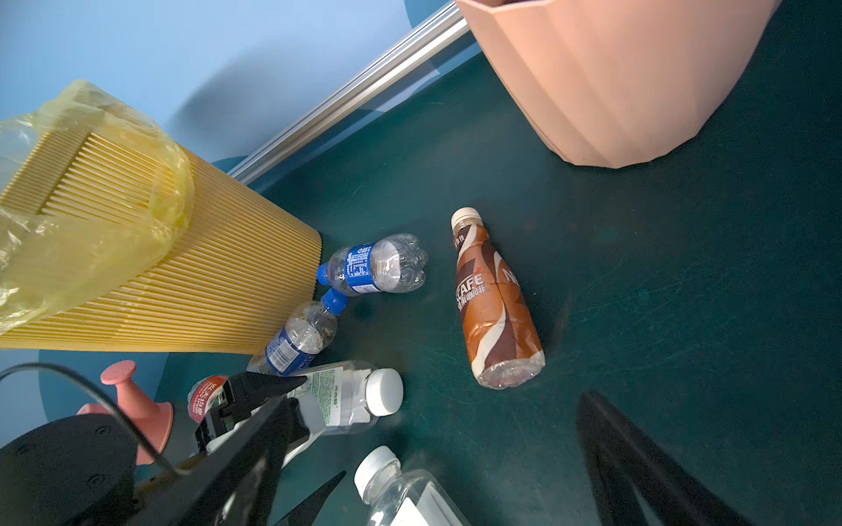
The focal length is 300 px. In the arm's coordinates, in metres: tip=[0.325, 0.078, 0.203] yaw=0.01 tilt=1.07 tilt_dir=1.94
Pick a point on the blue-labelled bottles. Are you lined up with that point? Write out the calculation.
Blue-labelled bottles: at (378, 264)
Spot straight below the gripper: (550, 410)
Error right in the picture ≈ -0.139 m
Error up in the picture ≈ 0.133 m
Picture right, in the arm's axes = (cos(yaw), sin(yaw)) = (cos(0.01), sin(0.01)) = (1.000, 0.010)
Picture up, in the arm's axes = (-sin(yaw), cos(yaw)) = (-0.010, 1.000)
Move = error right · picture right + error up · picture up = -0.139 · (1.000, 0.010) + 0.133 · (-0.010, 1.000) = (-0.140, 0.132) m
Target = tip + move = (0.325, 0.078) + (-0.140, 0.132) = (0.185, 0.210) m
Distance to move = √((-0.140)² + 0.132²) = 0.192 m
Lined up (within 0.02 m)? 0.192 ≥ 0.02, so no
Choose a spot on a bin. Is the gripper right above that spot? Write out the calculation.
Bin: at (182, 282)
Spot straight below the gripper: (550, 410)
Error right in the picture ≈ -0.311 m
Error up in the picture ≈ 0.115 m
Picture right, in the arm's axes = (cos(yaw), sin(yaw)) = (cos(0.01), sin(0.01)) = (1.000, 0.010)
Picture up, in the arm's axes = (-sin(yaw), cos(yaw)) = (-0.010, 1.000)
Move = error right · picture right + error up · picture up = -0.311 · (1.000, 0.010) + 0.115 · (-0.010, 1.000) = (-0.312, 0.112) m
Target = tip + move = (0.325, 0.078) + (-0.312, 0.112) = (0.013, 0.190) m
Distance to move = √((-0.312)² + 0.112²) = 0.331 m
Lined up (within 0.02 m)? 0.331 ≥ 0.02, so no
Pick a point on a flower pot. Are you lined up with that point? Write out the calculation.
Flower pot: at (616, 81)
Spot straight below the gripper: (550, 410)
Error right in the picture ≈ 0.097 m
Error up in the picture ≈ 0.159 m
Picture right, in the arm's axes = (cos(yaw), sin(yaw)) = (cos(0.01), sin(0.01)) = (1.000, 0.010)
Picture up, in the arm's axes = (-sin(yaw), cos(yaw)) = (-0.010, 1.000)
Move = error right · picture right + error up · picture up = 0.097 · (1.000, 0.010) + 0.159 · (-0.010, 1.000) = (0.095, 0.160) m
Target = tip + move = (0.325, 0.078) + (0.095, 0.160) = (0.420, 0.238) m
Distance to move = √(0.095² + 0.160²) = 0.186 m
Lined up (within 0.02 m)? 0.186 ≥ 0.02, so no
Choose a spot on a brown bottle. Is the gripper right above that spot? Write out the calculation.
Brown bottle: at (496, 304)
Spot straight below the gripper: (550, 410)
Error right in the picture ≈ -0.014 m
Error up in the picture ≈ 0.069 m
Picture right, in the arm's axes = (cos(yaw), sin(yaw)) = (cos(0.01), sin(0.01)) = (1.000, 0.010)
Picture up, in the arm's axes = (-sin(yaw), cos(yaw)) = (-0.010, 1.000)
Move = error right · picture right + error up · picture up = -0.014 · (1.000, 0.010) + 0.069 · (-0.010, 1.000) = (-0.015, 0.069) m
Target = tip + move = (0.325, 0.078) + (-0.015, 0.069) = (0.310, 0.147) m
Distance to move = √((-0.015)² + 0.069²) = 0.071 m
Lined up (within 0.02 m)? 0.071 ≥ 0.02, so no
